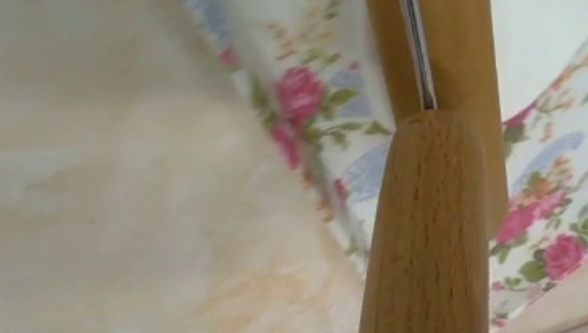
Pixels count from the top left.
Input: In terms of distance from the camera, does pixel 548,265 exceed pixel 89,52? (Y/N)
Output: Y
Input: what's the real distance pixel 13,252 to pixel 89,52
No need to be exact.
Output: 58 mm
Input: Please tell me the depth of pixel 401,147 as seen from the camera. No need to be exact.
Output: 157 mm
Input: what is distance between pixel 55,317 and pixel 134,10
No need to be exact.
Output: 96 mm
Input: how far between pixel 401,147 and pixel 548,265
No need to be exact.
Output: 222 mm
